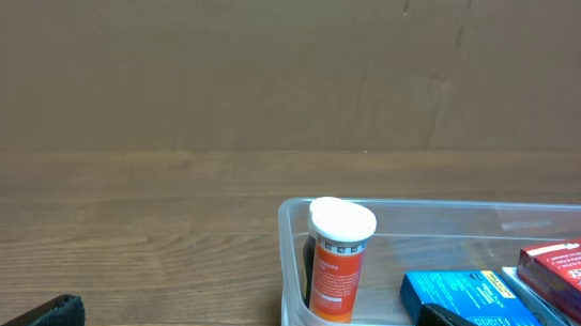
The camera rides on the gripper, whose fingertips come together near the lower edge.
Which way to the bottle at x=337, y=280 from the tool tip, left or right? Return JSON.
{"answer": "right"}
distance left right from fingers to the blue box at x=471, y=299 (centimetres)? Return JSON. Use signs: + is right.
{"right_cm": 18.2}
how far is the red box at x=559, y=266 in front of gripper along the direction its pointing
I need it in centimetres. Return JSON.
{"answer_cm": 14.3}
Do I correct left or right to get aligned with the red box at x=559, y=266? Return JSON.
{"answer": "right"}
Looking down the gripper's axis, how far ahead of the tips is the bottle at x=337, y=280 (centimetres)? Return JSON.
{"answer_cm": 7.7}
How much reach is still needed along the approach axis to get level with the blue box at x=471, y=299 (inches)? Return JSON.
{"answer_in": 5.6}
